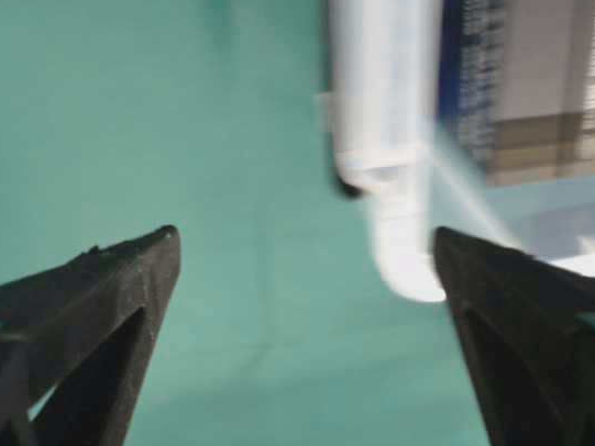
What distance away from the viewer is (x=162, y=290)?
15.3 centimetres

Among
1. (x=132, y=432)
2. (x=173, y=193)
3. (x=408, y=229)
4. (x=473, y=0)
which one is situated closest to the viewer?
(x=408, y=229)

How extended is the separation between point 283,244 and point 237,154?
67mm

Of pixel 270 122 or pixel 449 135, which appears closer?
pixel 449 135

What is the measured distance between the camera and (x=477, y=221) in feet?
0.96

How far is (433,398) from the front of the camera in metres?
0.52

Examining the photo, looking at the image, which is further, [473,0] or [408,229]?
[473,0]

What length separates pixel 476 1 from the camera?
28.8 centimetres

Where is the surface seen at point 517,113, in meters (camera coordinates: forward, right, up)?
(0.288, 0.091, 0.045)

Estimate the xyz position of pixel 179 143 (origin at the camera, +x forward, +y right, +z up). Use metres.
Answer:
(0.397, -0.067, 0.045)

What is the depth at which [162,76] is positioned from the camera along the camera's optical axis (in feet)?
1.24

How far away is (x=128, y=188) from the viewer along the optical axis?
15.94 inches

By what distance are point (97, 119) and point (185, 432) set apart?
0.772 feet

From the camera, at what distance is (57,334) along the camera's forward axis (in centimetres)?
10.4

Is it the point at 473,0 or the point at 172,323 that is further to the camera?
the point at 172,323

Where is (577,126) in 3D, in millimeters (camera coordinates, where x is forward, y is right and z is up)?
(295, 119, 41)

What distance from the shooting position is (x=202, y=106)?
39.0cm

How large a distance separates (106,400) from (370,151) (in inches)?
5.21

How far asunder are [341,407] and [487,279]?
400 millimetres

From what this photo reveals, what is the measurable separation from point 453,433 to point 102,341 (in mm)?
461

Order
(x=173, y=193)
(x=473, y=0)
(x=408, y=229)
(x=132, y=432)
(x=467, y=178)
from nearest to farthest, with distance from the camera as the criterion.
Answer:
(x=408, y=229), (x=473, y=0), (x=467, y=178), (x=173, y=193), (x=132, y=432)

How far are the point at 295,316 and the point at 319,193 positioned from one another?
90 millimetres

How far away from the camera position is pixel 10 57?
36.2 cm
